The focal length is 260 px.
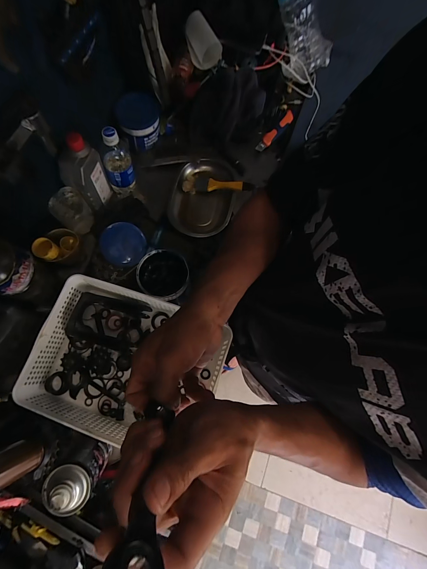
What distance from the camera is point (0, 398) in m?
0.49

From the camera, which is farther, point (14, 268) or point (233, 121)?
point (233, 121)

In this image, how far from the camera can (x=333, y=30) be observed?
2.931ft

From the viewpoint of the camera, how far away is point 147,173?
2.355 ft

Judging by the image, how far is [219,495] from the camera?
17.9cm

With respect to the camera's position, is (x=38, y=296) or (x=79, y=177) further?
(x=79, y=177)

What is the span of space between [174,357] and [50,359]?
0.39m

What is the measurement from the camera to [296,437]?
0.915 ft

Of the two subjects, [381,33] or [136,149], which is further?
[381,33]

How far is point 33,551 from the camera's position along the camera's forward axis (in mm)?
384

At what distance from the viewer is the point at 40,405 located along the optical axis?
1.455ft

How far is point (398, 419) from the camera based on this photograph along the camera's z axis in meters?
0.24

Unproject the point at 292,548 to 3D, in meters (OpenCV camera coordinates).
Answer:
(0.362, 1.236, 1.219)

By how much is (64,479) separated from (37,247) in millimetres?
396

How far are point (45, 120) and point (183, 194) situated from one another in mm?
321

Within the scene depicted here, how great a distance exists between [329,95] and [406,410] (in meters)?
1.15

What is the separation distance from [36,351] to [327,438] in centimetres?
47.9

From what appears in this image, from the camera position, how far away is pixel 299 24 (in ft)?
2.61

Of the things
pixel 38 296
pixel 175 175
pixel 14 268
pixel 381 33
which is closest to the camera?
pixel 14 268

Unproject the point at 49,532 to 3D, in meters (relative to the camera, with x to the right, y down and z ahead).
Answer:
(-0.261, 0.394, 0.390)

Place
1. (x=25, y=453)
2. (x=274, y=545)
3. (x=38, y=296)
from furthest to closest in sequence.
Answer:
(x=274, y=545)
(x=38, y=296)
(x=25, y=453)

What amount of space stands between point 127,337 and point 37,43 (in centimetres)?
48.4

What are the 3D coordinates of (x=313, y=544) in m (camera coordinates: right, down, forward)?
(0.461, 1.224, 1.231)
